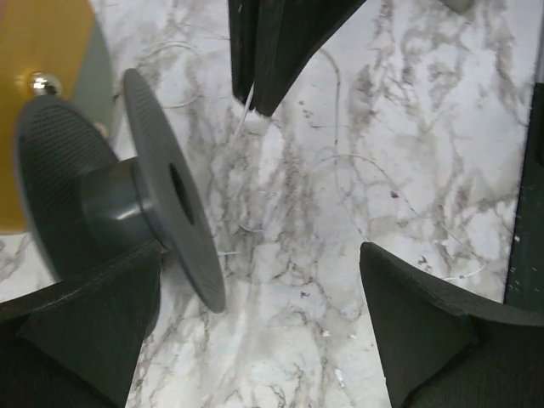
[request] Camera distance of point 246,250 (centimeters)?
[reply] 36.6 centimeters
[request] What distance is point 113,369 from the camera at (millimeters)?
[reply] 105 millimeters
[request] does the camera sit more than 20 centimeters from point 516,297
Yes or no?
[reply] Yes
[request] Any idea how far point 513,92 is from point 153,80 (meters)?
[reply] 0.450 meters
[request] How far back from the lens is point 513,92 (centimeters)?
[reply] 41.4 centimeters
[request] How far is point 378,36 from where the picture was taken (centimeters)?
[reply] 42.8 centimeters
